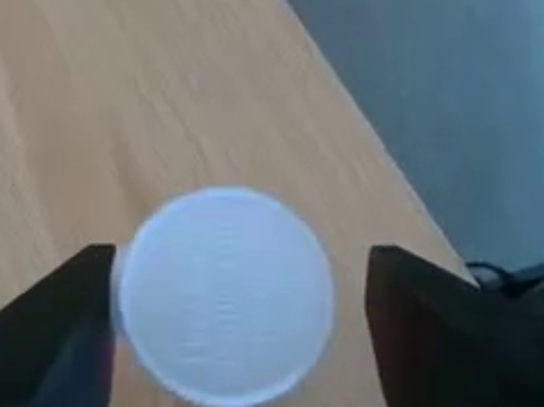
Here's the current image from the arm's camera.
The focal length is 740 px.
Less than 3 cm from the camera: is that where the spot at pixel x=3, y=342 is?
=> no
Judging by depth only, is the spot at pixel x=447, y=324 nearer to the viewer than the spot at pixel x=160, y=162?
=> yes
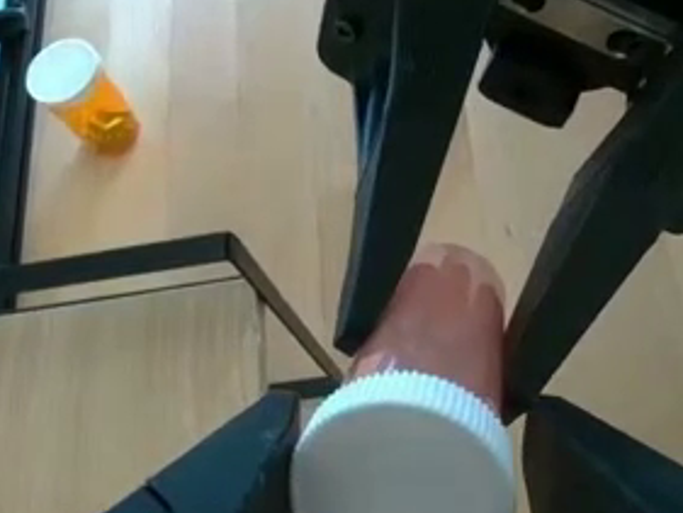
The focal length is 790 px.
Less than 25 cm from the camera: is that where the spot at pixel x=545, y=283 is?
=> yes
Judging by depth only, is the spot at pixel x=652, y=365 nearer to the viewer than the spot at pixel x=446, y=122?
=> no
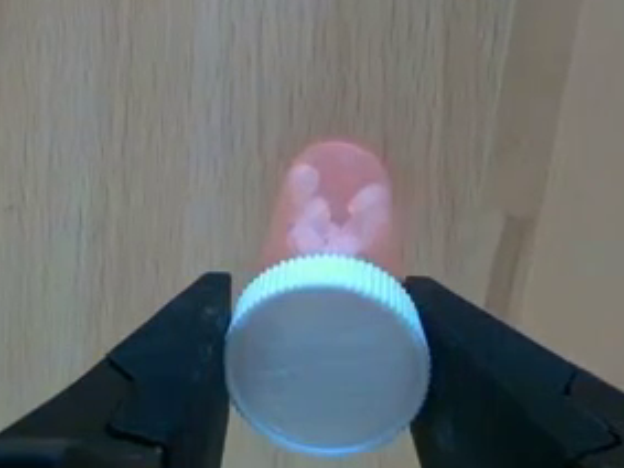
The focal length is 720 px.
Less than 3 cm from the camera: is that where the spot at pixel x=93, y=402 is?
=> no
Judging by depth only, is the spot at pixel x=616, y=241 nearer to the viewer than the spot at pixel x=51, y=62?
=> no
